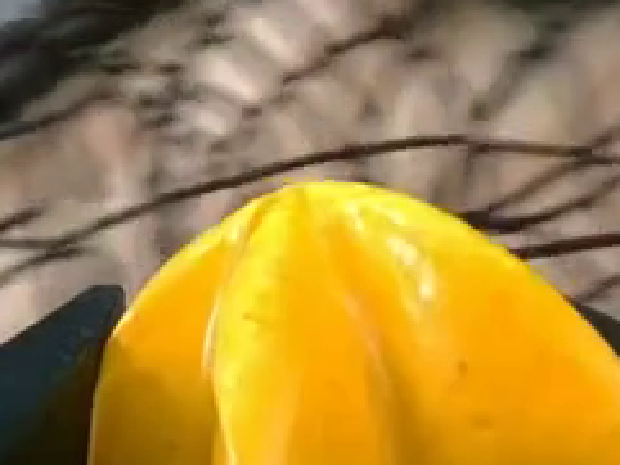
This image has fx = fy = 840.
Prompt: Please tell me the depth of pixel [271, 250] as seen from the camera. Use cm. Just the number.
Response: 7.9

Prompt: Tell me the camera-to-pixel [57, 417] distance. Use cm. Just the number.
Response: 7.7

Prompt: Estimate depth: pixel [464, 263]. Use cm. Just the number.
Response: 7.9

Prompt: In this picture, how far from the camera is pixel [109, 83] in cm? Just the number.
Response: 34.8

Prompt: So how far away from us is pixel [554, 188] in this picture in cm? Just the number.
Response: 31.5

